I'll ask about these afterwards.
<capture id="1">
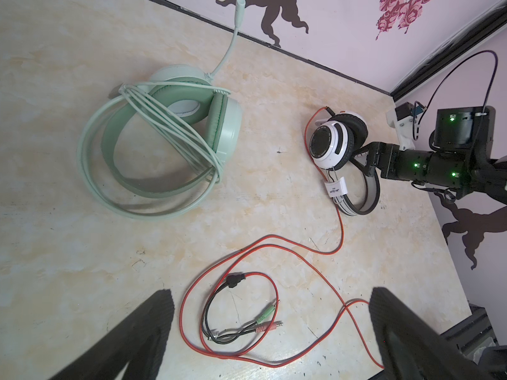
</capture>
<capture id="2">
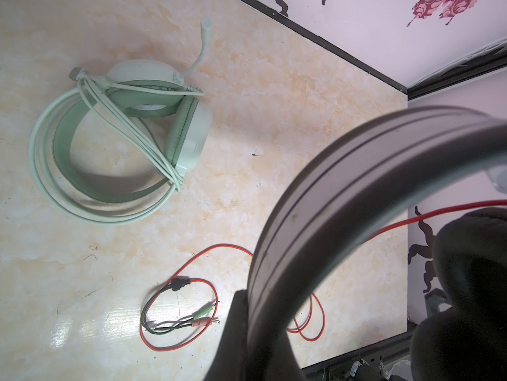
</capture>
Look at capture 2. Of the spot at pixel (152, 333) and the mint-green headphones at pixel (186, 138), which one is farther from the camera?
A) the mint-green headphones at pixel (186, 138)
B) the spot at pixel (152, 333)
B
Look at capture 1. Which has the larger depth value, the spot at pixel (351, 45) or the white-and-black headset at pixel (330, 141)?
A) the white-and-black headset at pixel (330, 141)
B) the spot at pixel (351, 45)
B
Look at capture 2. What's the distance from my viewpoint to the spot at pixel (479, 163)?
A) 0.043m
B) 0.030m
A
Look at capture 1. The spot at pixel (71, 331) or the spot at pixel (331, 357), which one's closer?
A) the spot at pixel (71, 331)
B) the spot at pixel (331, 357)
A
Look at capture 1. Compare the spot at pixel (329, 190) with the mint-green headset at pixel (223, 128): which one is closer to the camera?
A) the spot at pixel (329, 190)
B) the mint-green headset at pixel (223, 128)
B
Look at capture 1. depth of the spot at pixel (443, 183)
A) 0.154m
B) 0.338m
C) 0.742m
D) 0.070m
B
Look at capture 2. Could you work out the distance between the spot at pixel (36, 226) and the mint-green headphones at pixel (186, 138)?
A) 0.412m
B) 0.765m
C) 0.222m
C
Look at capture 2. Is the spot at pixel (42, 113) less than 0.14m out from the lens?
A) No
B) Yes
A
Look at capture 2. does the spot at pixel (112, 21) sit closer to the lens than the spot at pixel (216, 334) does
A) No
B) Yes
B
